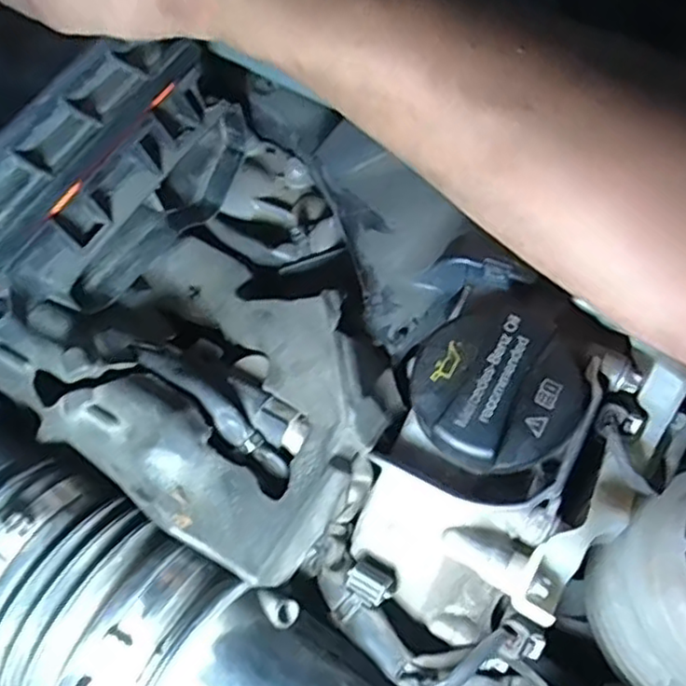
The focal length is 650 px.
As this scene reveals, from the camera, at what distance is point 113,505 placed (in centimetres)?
23.5

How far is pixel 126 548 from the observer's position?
0.23m

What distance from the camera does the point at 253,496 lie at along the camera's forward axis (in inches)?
9.59

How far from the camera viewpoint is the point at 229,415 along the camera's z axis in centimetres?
26.2

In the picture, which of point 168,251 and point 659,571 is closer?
point 659,571

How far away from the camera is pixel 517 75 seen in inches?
8.15

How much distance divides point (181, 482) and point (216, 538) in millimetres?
25

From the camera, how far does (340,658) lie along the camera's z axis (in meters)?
0.24

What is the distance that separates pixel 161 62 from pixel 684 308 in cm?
22.7

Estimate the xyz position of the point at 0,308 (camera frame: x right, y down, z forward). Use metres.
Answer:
(-0.130, -0.013, 0.248)

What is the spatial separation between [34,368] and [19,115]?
10.0 centimetres

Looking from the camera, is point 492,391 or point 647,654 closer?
point 492,391

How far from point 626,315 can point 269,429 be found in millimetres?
141

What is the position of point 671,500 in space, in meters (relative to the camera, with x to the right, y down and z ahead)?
(0.137, 0.065, 0.271)

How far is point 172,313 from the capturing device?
30.4 centimetres

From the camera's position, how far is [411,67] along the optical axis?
0.22 metres

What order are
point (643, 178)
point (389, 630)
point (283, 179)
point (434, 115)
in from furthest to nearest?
point (283, 179), point (389, 630), point (434, 115), point (643, 178)

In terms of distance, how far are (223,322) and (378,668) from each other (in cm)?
16.0

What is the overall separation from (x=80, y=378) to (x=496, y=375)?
161 millimetres

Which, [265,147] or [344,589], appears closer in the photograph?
[344,589]

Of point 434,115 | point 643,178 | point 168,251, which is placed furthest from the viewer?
point 168,251

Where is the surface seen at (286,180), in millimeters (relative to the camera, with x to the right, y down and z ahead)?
(-31, -89, 356)

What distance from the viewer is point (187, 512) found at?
23.9 cm
